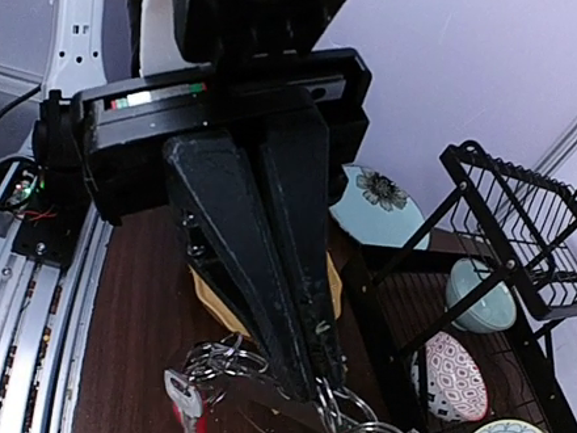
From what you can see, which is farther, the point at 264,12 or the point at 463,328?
the point at 463,328

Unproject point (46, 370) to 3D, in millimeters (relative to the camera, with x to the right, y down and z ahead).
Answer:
(-230, 141, 360)

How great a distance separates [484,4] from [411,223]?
380 mm

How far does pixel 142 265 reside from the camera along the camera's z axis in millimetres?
486

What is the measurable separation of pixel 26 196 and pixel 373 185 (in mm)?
544

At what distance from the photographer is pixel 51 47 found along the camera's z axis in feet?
1.21

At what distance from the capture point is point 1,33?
1.761ft

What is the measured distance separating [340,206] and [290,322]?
58.1cm

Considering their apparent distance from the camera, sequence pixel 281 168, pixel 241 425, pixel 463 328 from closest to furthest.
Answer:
pixel 281 168, pixel 241 425, pixel 463 328

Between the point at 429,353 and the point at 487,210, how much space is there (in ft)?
0.71

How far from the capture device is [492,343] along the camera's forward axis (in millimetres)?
607

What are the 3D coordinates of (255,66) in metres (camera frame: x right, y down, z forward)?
(-0.011, -0.046, 0.132)

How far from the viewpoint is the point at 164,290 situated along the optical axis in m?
0.48

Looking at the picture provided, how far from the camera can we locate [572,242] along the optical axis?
66.5cm

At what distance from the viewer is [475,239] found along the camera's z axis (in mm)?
832

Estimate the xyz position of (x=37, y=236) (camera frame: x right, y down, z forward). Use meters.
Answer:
(-0.276, 0.021, 0.436)

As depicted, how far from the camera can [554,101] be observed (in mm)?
672

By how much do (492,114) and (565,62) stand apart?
163 millimetres

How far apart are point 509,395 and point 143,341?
49.3 cm

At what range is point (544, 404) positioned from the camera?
53.3 cm

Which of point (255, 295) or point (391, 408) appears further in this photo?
point (391, 408)

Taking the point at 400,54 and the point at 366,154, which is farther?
the point at 366,154

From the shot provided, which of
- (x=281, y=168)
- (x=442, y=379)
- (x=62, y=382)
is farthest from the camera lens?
(x=442, y=379)
